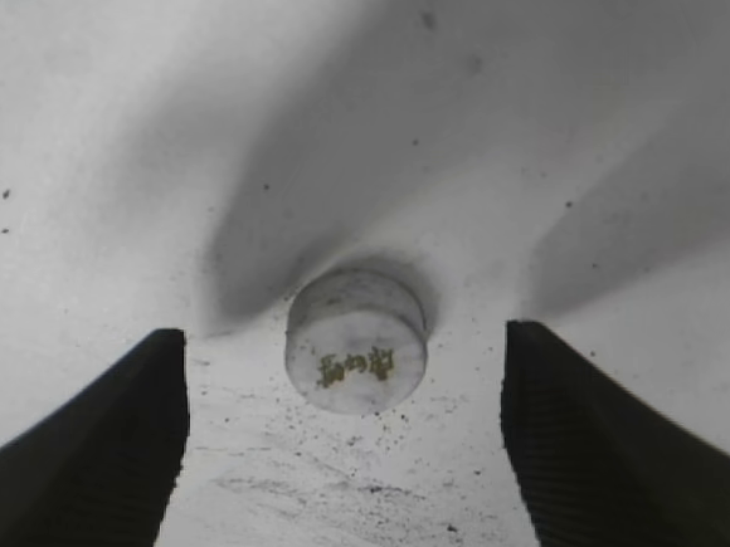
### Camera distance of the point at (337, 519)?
around 6.6 inches

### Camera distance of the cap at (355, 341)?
around 4.7 inches

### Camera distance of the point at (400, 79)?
around 4.0 inches

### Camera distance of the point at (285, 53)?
around 3.9 inches

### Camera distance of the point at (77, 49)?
around 3.9 inches

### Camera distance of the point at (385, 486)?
around 6.3 inches

